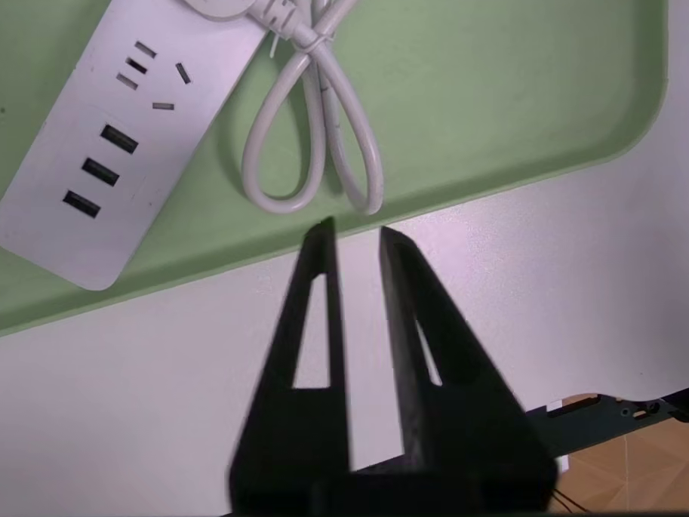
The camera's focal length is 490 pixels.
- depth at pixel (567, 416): 0.421 metres
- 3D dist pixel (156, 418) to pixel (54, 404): 0.048 metres
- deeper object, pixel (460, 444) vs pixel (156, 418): pixel (156, 418)
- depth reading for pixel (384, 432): 0.275 metres
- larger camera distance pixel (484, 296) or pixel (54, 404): pixel (484, 296)
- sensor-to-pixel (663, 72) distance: 0.242 metres
